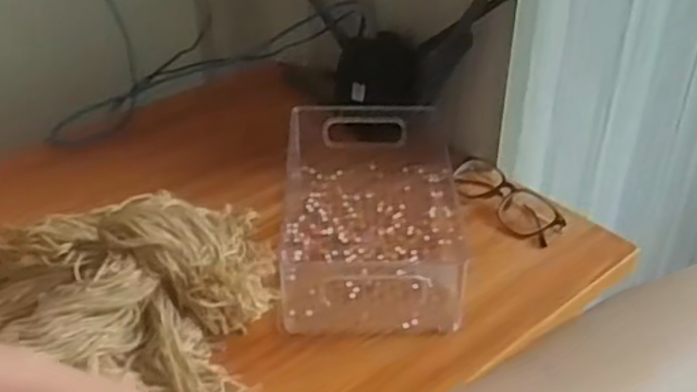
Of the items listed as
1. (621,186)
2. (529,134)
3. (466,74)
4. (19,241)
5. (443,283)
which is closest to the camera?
(19,241)

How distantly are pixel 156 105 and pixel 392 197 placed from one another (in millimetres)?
337

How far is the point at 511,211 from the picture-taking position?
793 mm

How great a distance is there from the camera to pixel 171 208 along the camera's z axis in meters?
0.621

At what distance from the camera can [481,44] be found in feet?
2.595

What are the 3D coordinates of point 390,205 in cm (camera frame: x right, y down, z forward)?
(4.2, 1.0, 80.0)

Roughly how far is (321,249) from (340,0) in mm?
344

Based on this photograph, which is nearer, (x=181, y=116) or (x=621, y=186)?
(x=181, y=116)

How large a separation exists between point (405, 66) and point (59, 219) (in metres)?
0.399

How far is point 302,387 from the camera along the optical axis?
2.033 ft

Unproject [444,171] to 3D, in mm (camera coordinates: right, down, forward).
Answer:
(101, -26, 831)

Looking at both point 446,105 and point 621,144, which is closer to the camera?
point 446,105

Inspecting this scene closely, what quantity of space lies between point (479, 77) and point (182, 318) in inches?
15.36

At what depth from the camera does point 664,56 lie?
1036 millimetres

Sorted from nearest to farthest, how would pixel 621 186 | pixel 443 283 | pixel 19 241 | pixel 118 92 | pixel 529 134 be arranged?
pixel 19 241 → pixel 443 283 → pixel 529 134 → pixel 118 92 → pixel 621 186

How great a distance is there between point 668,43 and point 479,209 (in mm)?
428

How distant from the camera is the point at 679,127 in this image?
117.3 cm

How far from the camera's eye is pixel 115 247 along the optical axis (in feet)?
1.933

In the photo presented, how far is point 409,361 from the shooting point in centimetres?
61.9

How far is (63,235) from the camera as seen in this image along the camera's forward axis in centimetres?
59.2

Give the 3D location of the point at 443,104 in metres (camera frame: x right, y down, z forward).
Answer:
(0.098, -0.094, 0.820)

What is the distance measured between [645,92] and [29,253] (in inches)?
31.24

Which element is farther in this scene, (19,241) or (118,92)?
(118,92)
